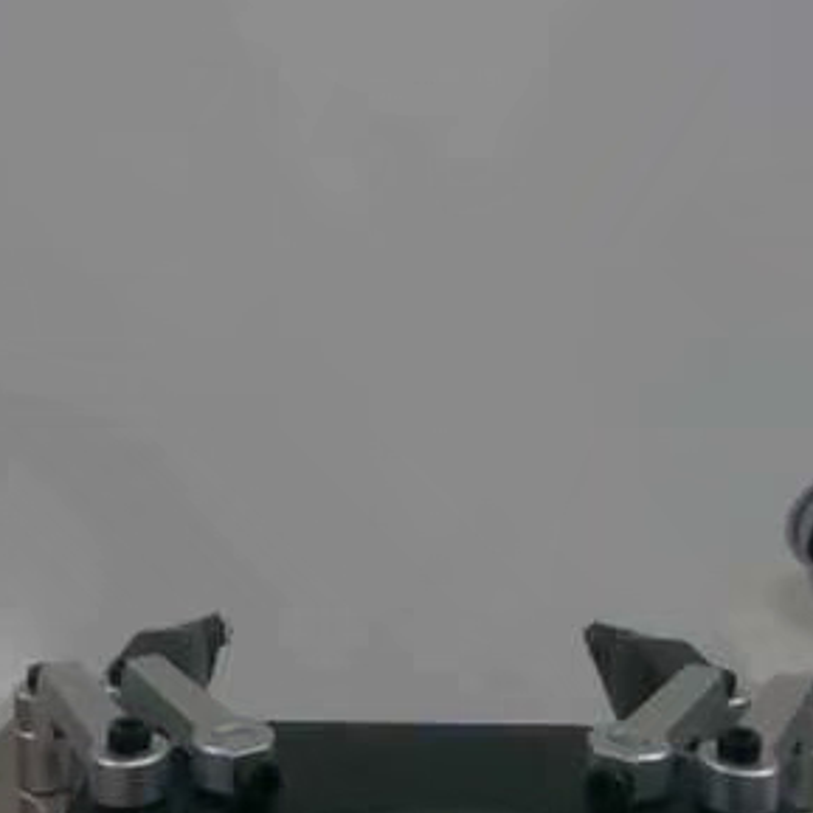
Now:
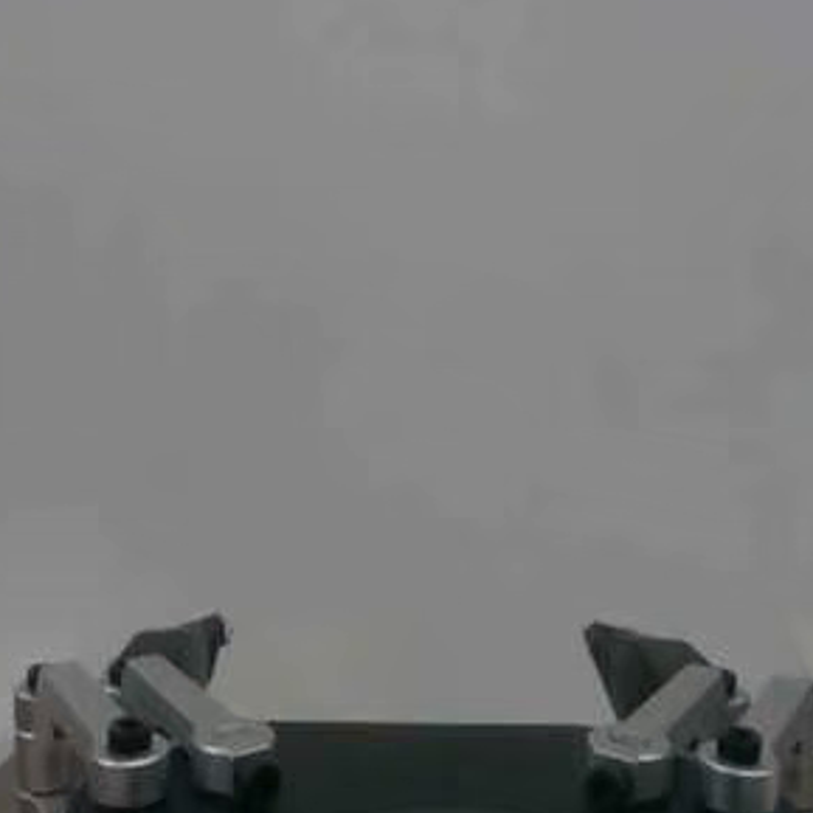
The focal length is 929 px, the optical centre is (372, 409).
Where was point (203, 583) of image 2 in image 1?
[172, 587]
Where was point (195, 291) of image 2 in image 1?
[158, 288]
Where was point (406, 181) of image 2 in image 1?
[364, 180]
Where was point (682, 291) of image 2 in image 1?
[630, 287]
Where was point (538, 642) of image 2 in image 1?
[496, 627]
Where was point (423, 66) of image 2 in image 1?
[380, 67]
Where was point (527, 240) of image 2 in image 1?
[482, 238]
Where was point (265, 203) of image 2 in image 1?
[227, 202]
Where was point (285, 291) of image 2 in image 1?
[247, 288]
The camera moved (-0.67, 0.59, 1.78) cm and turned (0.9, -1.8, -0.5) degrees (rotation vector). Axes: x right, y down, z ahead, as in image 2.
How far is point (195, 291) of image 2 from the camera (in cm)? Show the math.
Same point in image 1: (158, 288)
Lens distortion: small
With the camera's turn undone = (158, 288) rotated by (-0.9, 1.8, 0.5) degrees = (190, 302)
Parallax in y = 302 - 291 = 11 px
Pixels from centre = 302 - 409 = -107 px
Depth = (focal length * move down - pixels from centre * move ahead) / parallax = (929 * 0.59 - (-107) * 1.78) / 11 = (548.11 - (-190.46)) / 11 = 738.57 / 11 = 67.1 cm
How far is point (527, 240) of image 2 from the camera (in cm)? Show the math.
Same point in image 1: (482, 238)
Lens distortion: small
With the camera's turn undone = (482, 238) rotated by (-0.9, 1.8, 0.5) degrees = (513, 253)
Parallax in x = 513 - 527 = -14 px
Pixels from centre = 513 - 372 = 141 px
Depth = (focal length * move right - pixels from centre * move ahead) / parallax = (929 * (-0.67) - 141 * 1.78) / (-14) = (-622.43 - 250.98) / (-14) = -873.41 / (-14) = 62.4 cm
